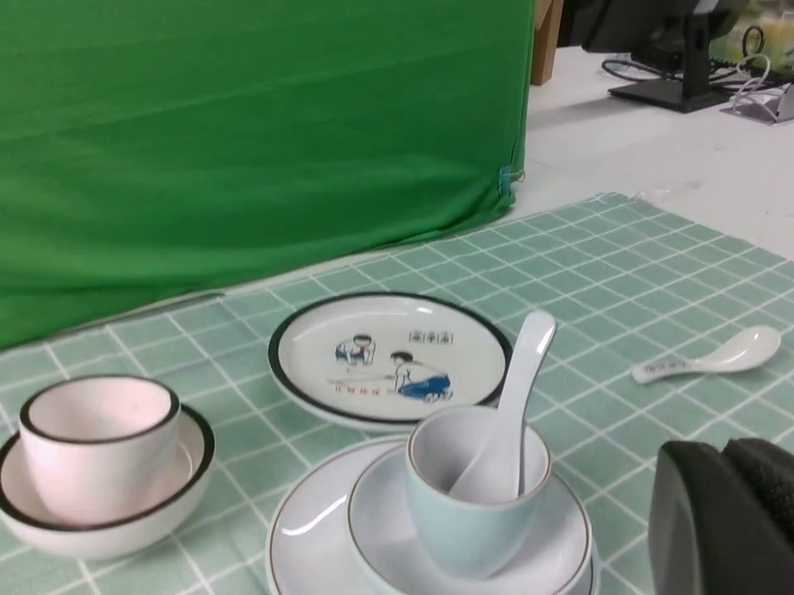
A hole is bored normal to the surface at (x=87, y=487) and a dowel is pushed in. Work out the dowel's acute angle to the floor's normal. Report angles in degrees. approx. 88 deg
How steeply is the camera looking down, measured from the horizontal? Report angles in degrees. approx. 29 deg
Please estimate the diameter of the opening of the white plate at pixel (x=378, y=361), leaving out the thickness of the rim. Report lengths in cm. approx. 17.6 centimetres
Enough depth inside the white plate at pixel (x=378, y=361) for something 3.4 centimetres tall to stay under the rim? no
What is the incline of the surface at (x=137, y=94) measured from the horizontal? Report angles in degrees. approx. 87 deg
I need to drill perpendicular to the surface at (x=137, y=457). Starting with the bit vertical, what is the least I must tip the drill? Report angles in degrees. approx. 86 deg
